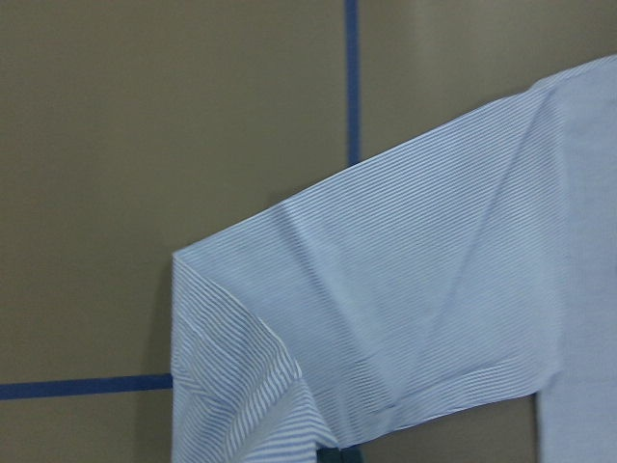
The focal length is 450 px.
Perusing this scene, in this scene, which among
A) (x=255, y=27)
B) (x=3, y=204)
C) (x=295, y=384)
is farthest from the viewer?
(x=255, y=27)

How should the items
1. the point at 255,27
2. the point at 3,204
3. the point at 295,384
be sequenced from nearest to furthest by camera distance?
the point at 295,384 → the point at 3,204 → the point at 255,27

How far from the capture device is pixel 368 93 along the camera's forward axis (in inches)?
12.23

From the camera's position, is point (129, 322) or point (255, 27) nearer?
point (129, 322)

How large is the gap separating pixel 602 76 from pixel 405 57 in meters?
0.152

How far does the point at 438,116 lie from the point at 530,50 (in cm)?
9.0

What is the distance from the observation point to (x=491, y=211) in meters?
0.311

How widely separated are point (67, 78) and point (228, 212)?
13.2cm

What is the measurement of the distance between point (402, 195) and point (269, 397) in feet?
0.547

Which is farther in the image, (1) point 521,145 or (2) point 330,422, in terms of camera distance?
(1) point 521,145

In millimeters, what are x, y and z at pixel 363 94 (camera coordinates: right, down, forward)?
(38, -97, 310)

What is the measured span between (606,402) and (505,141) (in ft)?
0.647

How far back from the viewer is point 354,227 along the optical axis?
297 millimetres

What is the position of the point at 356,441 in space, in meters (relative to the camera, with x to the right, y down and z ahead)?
(0.030, 0.131, 0.284)

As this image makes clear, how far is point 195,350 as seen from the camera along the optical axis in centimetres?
25.0

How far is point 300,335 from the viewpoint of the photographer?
0.285 metres

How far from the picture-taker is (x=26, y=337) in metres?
0.271

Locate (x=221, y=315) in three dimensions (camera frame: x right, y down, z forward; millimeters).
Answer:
(-50, 46, 254)

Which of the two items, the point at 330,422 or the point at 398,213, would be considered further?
the point at 398,213

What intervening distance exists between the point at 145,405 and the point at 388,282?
0.173 meters

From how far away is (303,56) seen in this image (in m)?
0.306

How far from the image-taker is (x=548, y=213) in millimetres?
319

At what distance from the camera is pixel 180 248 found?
28.7cm
